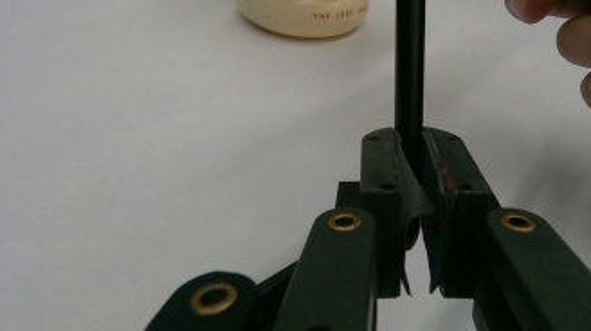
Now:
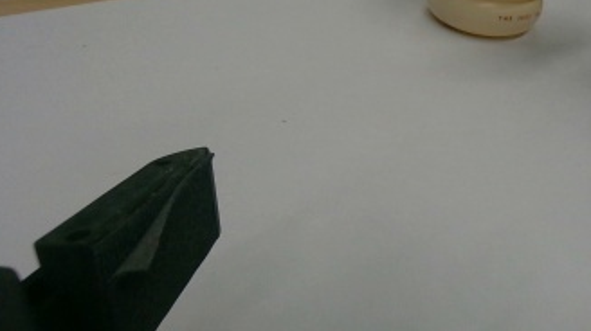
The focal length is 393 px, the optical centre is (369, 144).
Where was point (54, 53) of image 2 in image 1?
out of view
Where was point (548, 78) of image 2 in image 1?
[376, 82]
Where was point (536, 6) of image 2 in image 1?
out of view
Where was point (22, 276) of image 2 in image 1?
out of view
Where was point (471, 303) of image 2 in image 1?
out of view
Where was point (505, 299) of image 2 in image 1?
out of view
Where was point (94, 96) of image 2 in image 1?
out of view
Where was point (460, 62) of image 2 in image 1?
[272, 71]
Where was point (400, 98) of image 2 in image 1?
[177, 127]
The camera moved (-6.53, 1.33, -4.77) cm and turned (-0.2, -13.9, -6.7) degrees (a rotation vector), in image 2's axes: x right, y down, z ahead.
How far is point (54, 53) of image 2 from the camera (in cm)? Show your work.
Match in image 1: out of view, so can't triangulate
Depth by eye ≈ 26.3 cm
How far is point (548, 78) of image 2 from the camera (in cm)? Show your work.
Match in image 1: (376, 82)
Lens distortion: small
Corrected for the turn = (376, 82) rotated by (0.2, 13.9, 6.7) degrees = (481, 85)
Disparity in x = 481 − 548 = -67 px
Pixels from centre = 481 − 369 = 112 px
Depth = (focal length × move right − pixels from centre × move ahead) / disparity = (393 × (-6.53) − 112 × (-4.77)) / (-67) = (-2566.29 − (-534.24)) / (-67) = -2032.05 / (-67) = 30.3 cm
